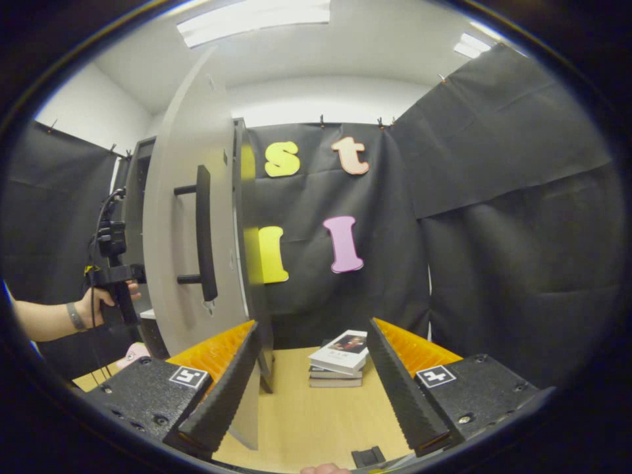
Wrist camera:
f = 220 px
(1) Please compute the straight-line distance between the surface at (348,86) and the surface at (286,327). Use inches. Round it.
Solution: Around 75 in, point to point.
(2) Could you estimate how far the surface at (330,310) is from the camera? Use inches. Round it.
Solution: Its depth is about 38 in.
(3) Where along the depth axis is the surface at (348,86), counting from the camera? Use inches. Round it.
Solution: 49 in from the camera.
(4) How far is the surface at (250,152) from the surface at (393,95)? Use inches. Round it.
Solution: Roughly 52 in in a straight line.
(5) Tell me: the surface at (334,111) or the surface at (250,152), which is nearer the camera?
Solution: the surface at (250,152)
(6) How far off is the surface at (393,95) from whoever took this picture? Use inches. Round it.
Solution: Its depth is about 47 in.
